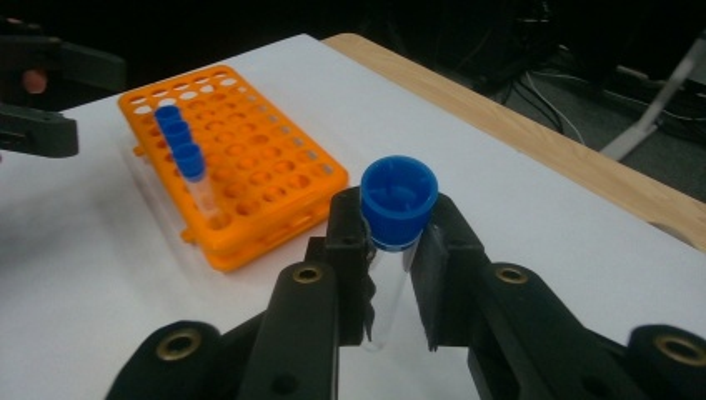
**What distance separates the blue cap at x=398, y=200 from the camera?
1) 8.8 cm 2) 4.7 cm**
1)

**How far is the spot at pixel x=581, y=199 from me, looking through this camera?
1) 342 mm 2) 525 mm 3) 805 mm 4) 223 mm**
1)

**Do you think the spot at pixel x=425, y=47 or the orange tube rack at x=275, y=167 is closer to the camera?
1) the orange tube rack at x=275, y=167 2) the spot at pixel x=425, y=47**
1)

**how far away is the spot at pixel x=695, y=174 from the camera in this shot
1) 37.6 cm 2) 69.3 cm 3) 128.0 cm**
3)

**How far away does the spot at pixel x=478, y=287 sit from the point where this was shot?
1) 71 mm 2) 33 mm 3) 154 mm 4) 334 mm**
1)

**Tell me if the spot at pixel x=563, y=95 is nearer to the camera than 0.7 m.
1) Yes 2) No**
2)

